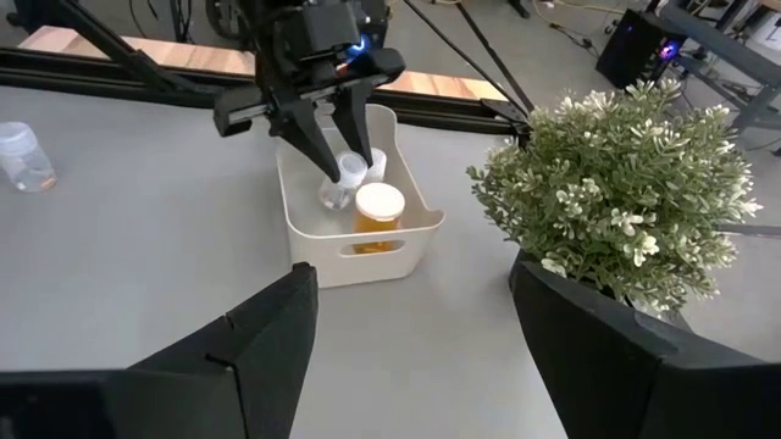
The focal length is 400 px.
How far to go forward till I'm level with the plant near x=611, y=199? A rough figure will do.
16 cm
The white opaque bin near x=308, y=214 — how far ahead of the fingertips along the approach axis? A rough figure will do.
30 cm
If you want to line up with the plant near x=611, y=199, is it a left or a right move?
Right
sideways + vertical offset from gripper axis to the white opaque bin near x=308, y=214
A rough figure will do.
Left: 10 cm / down: 9 cm
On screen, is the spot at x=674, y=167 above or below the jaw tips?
Above
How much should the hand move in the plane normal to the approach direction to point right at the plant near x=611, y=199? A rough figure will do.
Right: 14 cm / down: 3 cm
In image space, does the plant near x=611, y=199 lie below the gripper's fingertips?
No
